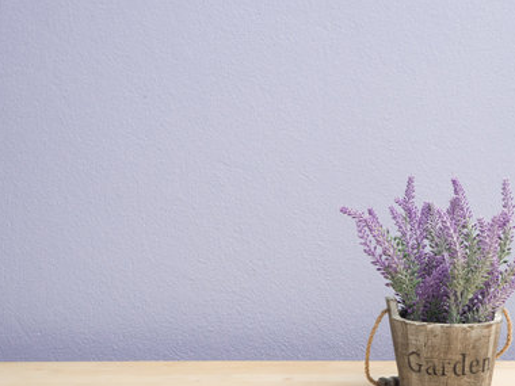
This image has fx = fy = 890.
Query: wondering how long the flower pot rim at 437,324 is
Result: Approximately 0.122 metres.
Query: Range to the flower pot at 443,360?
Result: Approximately 0.908 metres.
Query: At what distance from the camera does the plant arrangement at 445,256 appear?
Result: Approximately 0.929 metres.
